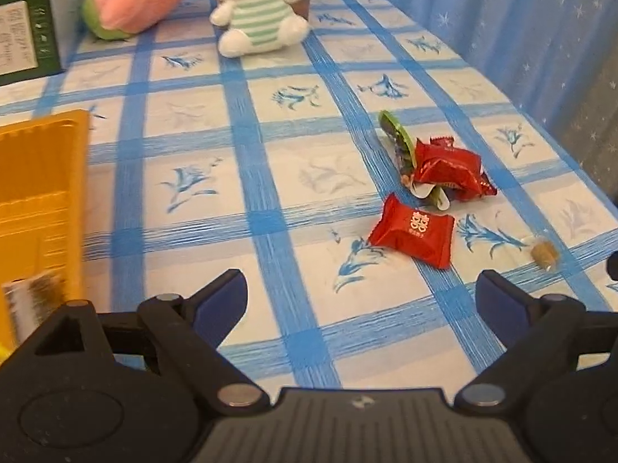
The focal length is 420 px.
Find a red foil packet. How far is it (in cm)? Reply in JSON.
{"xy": [418, 233], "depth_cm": 31.4}
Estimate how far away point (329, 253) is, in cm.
31.7
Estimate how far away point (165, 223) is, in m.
0.309
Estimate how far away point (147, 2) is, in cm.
47.8
